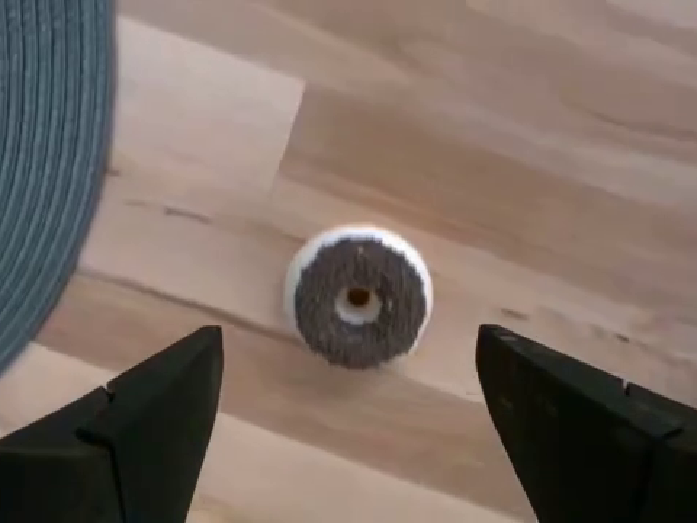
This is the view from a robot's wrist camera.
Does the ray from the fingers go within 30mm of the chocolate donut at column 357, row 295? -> yes
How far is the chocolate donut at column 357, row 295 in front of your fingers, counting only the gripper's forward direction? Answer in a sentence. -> I'd say 52mm.
